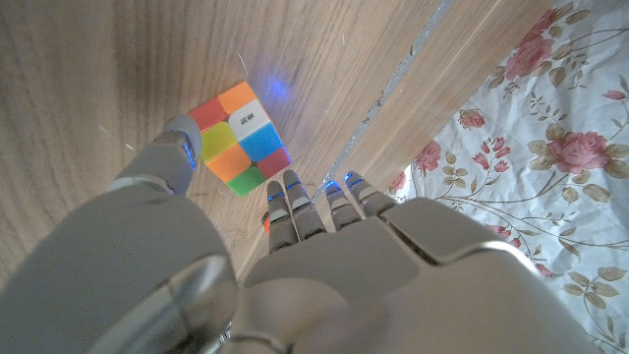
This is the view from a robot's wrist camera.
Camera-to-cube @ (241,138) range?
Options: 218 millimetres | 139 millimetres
139 millimetres
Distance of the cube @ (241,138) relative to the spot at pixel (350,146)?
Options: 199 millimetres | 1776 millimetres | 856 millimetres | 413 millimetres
199 millimetres
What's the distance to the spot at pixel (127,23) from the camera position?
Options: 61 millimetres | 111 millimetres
111 millimetres
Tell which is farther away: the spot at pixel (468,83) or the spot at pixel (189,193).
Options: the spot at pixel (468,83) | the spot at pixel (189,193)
the spot at pixel (468,83)
